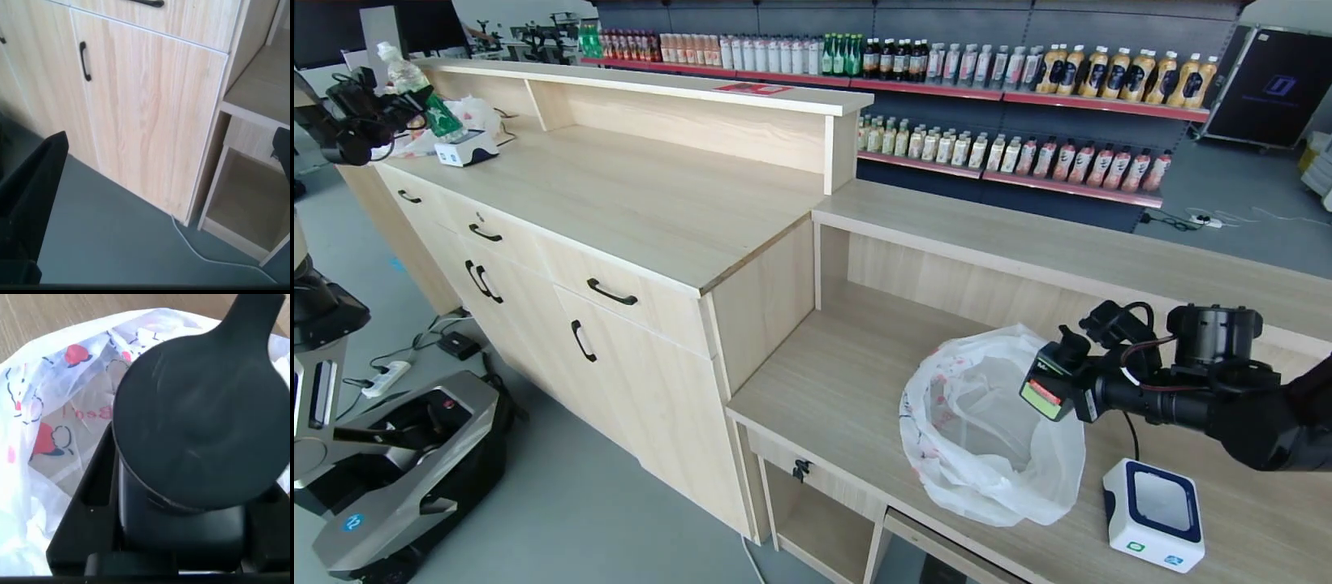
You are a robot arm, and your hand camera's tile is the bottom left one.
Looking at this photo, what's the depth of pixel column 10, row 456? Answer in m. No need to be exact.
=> 0.23 m
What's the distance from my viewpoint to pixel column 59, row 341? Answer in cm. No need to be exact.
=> 25 cm
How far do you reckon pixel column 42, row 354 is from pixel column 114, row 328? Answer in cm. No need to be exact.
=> 7 cm
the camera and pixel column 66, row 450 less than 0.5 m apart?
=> yes
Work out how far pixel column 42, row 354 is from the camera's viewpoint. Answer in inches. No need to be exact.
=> 10 in
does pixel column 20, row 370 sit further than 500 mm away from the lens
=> no
